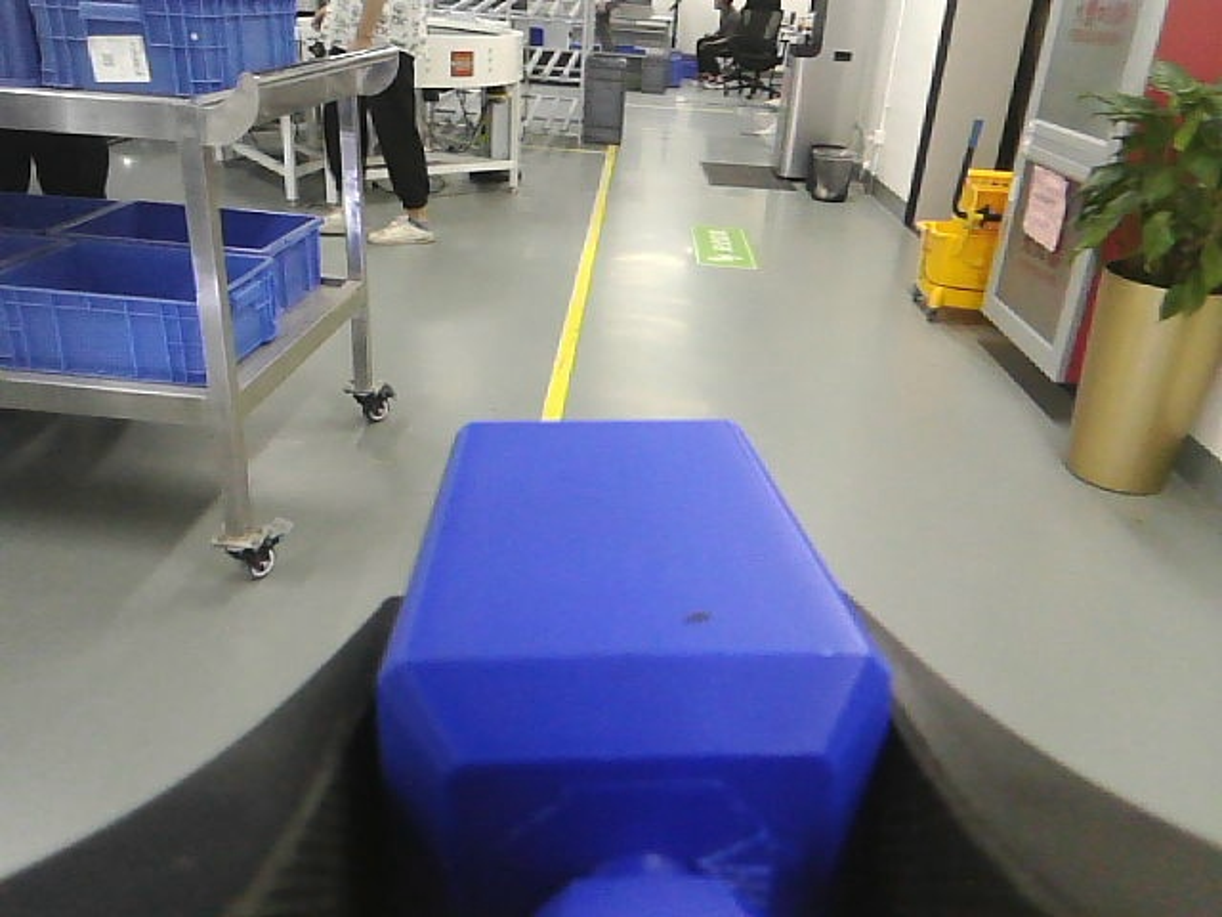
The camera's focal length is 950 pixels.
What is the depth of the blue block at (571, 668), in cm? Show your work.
Actual span ≈ 4.6 cm
Opposite edges: (382, 670), (884, 666)
Span in the image = sqrt((884 - 382)^2 + (670 - 666)^2) = 502 px
Depth = focal length * actual span / span in the image = 950 * 4.6 / 502 = 8.7 cm
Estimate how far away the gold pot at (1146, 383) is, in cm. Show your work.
Actual span ≈ 43.9 cm
Opposite edges: (1124, 491), (1160, 321)
Span in the image = sqrt((1160 - 1124)^2 + (491 - 321)^2) = 174 px
Depth = focal length * actual span / span in the image = 950 * 43.9 / 174 = 239.7 cm
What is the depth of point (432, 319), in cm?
322.6
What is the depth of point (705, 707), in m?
0.086
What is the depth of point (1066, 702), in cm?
167.8
